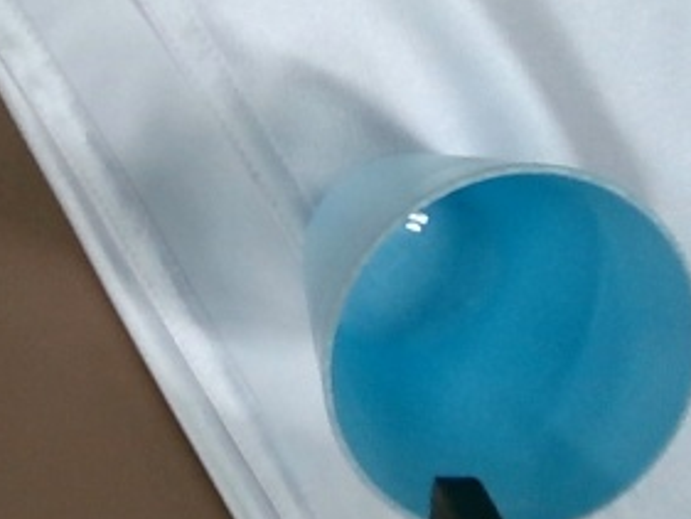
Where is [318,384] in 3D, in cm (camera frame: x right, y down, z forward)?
(-0.8, 3.5, 27.3)

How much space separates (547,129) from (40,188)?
138 mm

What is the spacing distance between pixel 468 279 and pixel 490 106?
47 millimetres

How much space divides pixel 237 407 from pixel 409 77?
4.03 inches

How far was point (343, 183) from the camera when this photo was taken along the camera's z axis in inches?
10.08

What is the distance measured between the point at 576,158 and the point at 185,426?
5.15 inches

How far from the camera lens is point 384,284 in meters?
0.26

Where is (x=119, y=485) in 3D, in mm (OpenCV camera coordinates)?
(-64, 63, 269)

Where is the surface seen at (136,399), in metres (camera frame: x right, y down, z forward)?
(-0.058, 0.039, 0.265)

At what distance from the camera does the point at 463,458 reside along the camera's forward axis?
0.23 metres

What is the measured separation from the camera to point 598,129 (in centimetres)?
26.9

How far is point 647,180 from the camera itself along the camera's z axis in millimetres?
275

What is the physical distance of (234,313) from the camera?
0.866 feet

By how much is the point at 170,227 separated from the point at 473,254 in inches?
3.19

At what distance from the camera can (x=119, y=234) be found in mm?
252

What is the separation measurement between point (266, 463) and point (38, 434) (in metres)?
0.07

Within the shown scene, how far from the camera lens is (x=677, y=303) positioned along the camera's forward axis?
219mm

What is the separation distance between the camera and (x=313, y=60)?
0.25 meters
